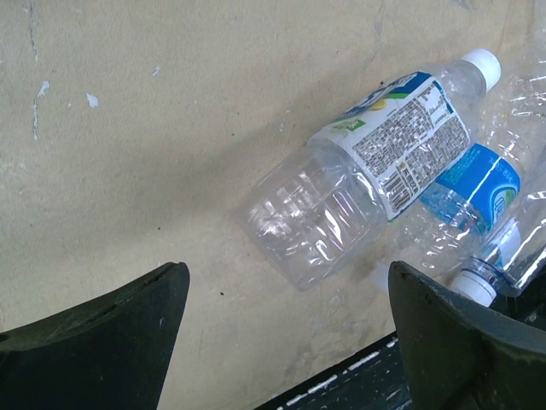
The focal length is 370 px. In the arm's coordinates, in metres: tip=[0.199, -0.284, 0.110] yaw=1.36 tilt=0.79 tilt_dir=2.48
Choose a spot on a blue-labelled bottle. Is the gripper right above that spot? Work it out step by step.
Blue-labelled bottle: pixel (472, 184)
Where the gripper would land: (231, 225)
Offset right in the image ~ 0.145 m
Offset up in the image ~ 0.027 m
Image right, in the arm's axes = (cos(yaw), sin(yaw)) = (cos(1.36), sin(1.36)) = (0.209, 0.978)
Image up, in the arm's axes = (-sin(yaw), cos(yaw)) = (-0.978, 0.209)
Move = offset right * image right + offset up * image up = 0.145 * (0.209, 0.978) + 0.027 * (-0.978, 0.209) = (0.004, 0.147) m
Goal = tip + move = (0.199, -0.284) + (0.004, 0.147) = (0.203, -0.137) m
Length of the move = sqrt(0.004**2 + 0.147**2) = 0.147 m
Lined up (within 0.02 m)? 0.147 >= 0.02, so no
